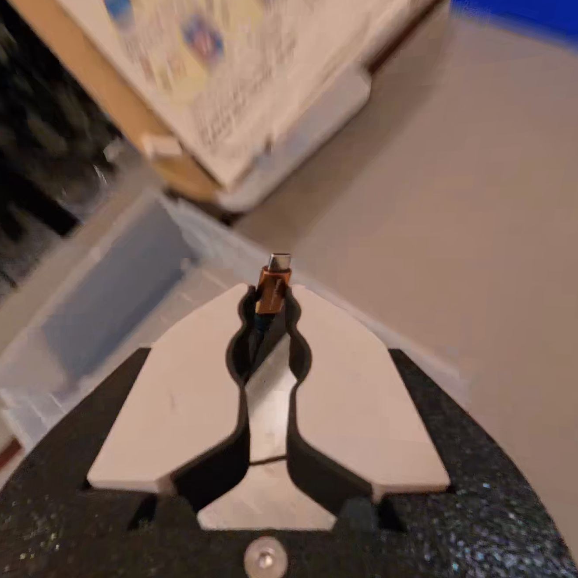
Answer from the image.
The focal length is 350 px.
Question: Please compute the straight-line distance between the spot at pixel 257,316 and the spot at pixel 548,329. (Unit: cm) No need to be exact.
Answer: approximately 27 centimetres

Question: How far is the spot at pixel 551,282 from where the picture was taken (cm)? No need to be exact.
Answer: approximately 31 centimetres

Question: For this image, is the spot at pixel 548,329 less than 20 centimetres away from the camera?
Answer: nope

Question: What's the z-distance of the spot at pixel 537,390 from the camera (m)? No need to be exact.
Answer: approximately 0.28 metres

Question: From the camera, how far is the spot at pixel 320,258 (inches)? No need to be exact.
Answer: approximately 14 inches

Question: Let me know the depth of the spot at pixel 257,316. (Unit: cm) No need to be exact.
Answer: approximately 14 centimetres

